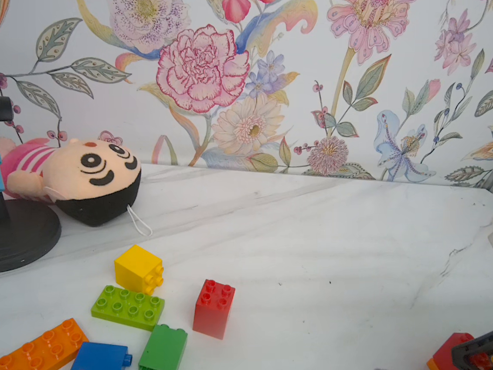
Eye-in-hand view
Operator: Is the green brick at (x=124, y=307) narrow enough for fingers limited to a 7 cm opening?
Robot: Yes
Operator: Does the blue brick at (x=101, y=359) have to move left or right to be centred horizontally in the picture?
Robot: Right
Operator: Where the green brick at (x=124, y=307) currently is, that's where the blue brick at (x=101, y=359) should go; what's the move in the camera's left/right, up/down and forward/back directions? Report lengths in centimetres.
Robot: 0.2 cm to the right, 2.7 cm up, 4.9 cm forward
